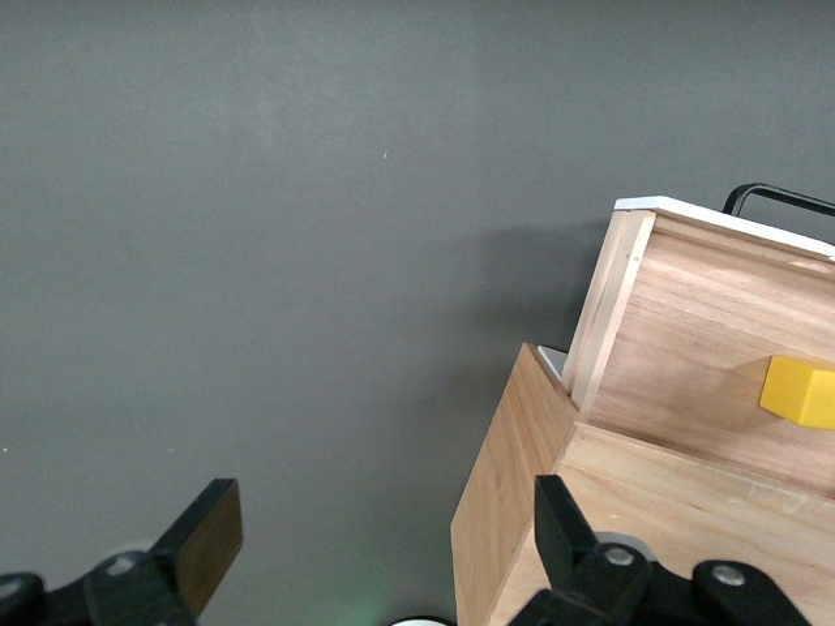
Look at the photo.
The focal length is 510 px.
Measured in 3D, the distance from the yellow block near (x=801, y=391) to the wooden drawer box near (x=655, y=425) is 12 centimeters.
